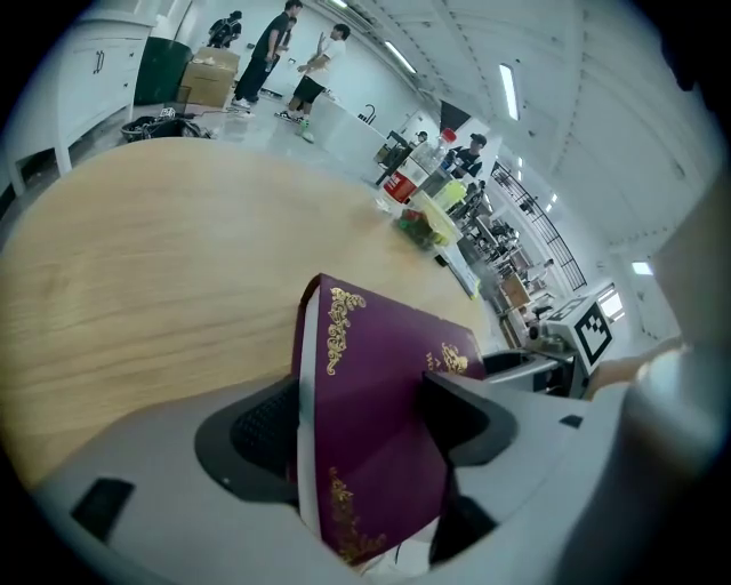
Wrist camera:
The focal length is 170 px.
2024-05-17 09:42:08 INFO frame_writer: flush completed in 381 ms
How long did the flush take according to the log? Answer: 381 ms
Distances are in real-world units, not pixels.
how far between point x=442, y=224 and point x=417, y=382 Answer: Roughly 14.0 in.
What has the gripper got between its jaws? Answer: It is holding a hardcover book with ornate corner decorations.
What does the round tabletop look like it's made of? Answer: It appears to be made of light wood, or something with a wood-grain finish.
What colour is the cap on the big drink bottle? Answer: Red
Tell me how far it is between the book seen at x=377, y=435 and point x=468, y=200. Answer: Roughly 194.7 in.
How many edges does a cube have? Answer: A cube has twelve edges.
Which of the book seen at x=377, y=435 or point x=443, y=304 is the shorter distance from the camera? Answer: The book seen at x=377, y=435.
